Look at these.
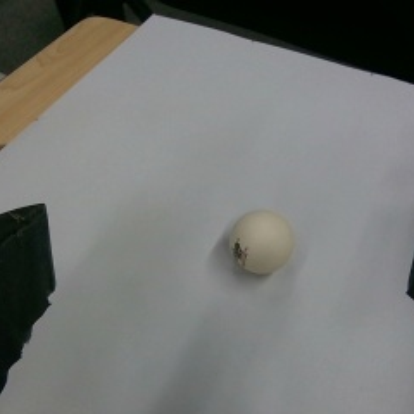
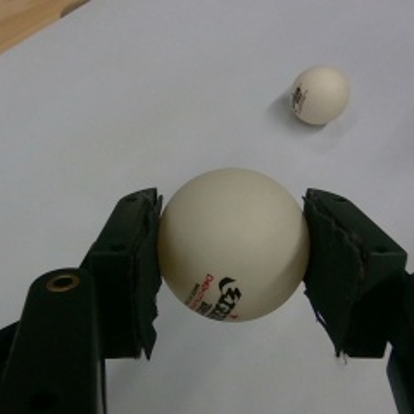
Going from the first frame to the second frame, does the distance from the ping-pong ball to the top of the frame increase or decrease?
Decrease.
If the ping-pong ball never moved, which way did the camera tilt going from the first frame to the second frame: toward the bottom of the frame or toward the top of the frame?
Toward the bottom of the frame.
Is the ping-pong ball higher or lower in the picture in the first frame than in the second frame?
Lower.
